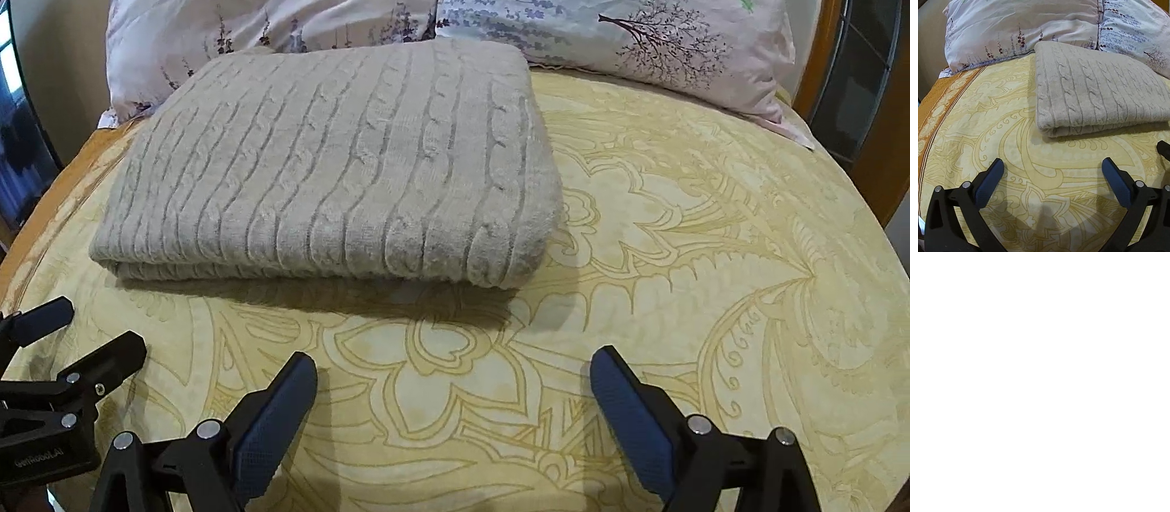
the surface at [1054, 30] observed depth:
9.7 inches
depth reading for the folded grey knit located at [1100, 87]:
4.7 inches
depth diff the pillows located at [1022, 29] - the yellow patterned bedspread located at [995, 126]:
3.6 inches
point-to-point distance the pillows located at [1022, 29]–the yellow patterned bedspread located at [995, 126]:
10.9 inches
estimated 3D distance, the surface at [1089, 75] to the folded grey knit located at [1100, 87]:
0.7 inches
